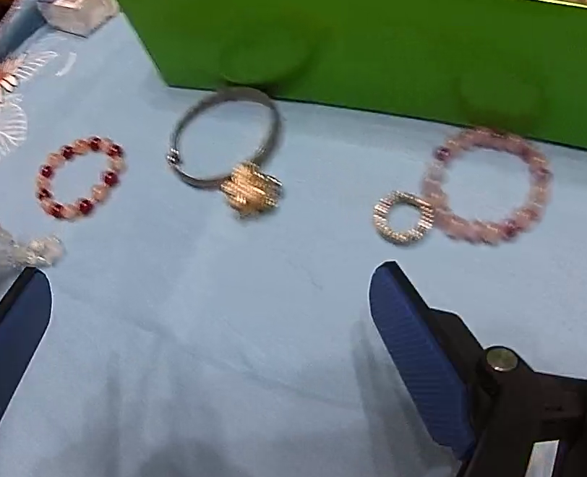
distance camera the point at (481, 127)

Approximately 18.5 cm.

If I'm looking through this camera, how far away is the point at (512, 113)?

Approximately 17.1 cm.

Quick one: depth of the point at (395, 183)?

Approximately 18.7 cm.

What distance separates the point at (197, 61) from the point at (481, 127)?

Approximately 14.9 cm.

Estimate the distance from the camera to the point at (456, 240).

Approximately 16.9 cm.

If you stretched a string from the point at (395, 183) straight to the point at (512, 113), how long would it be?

Approximately 6.1 cm.

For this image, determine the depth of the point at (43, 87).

Approximately 28.5 cm.

